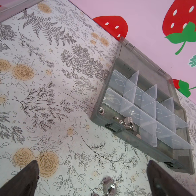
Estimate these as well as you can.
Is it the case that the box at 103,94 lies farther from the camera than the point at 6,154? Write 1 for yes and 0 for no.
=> 1
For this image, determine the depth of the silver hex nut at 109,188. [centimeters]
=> 22.0 centimeters.
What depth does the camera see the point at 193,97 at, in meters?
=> 0.598 meters.
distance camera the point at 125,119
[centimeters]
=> 29.0 centimeters.
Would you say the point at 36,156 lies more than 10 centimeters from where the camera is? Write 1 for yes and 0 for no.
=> 1
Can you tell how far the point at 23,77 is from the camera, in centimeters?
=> 23.5 centimeters.
